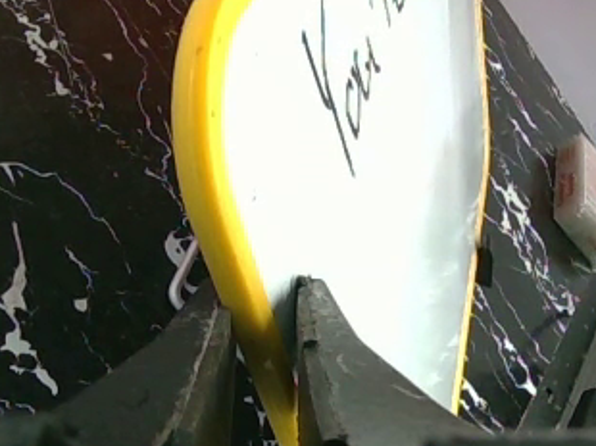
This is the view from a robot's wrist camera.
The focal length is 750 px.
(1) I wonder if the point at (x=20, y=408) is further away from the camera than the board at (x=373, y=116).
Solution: Yes
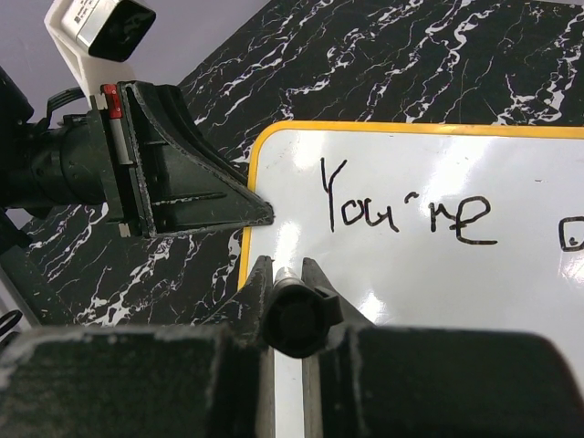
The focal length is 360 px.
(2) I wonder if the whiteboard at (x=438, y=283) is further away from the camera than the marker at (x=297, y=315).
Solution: Yes
